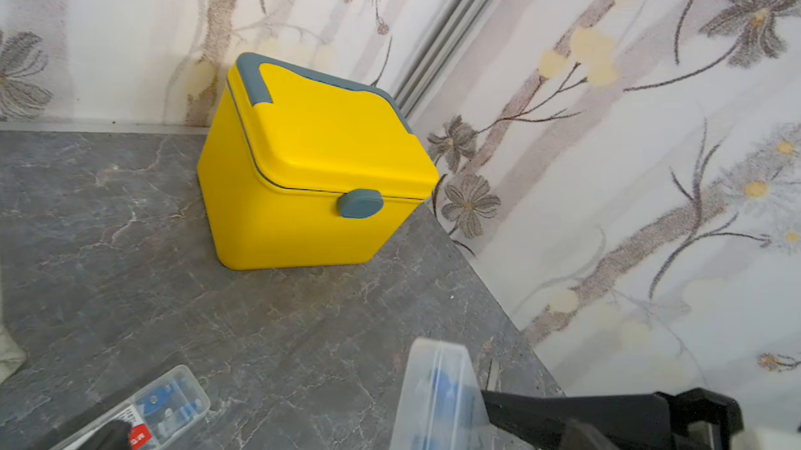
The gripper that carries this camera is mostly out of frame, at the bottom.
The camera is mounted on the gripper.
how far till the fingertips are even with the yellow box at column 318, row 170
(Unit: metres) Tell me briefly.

Something like 0.267 m.

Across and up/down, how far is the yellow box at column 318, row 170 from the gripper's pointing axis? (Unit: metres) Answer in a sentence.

You'd move 0.024 m to the left and 0.052 m down.

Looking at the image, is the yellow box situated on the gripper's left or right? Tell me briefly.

Left, judging by the image.

